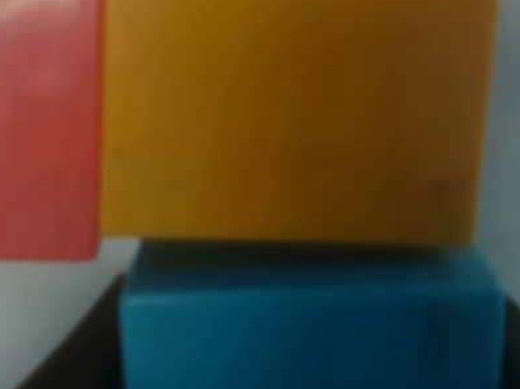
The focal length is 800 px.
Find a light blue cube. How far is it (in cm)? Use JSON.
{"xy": [311, 342], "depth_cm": 9.1}
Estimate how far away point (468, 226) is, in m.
0.087
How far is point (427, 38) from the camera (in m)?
0.082
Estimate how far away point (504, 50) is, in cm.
12.1
